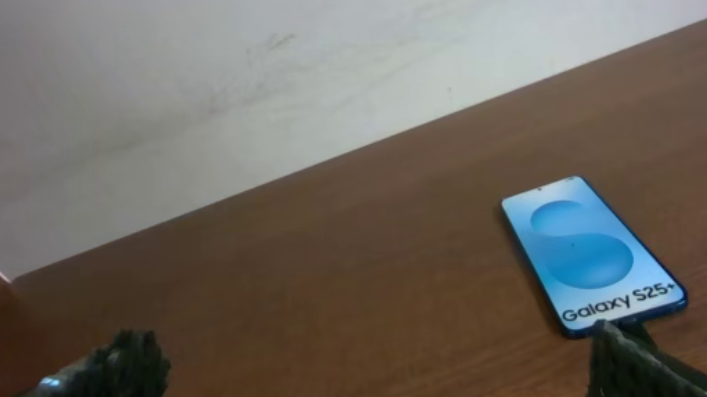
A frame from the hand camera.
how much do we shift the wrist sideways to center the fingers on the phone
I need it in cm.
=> right by 15.0 cm
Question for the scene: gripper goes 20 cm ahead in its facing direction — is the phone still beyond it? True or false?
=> false
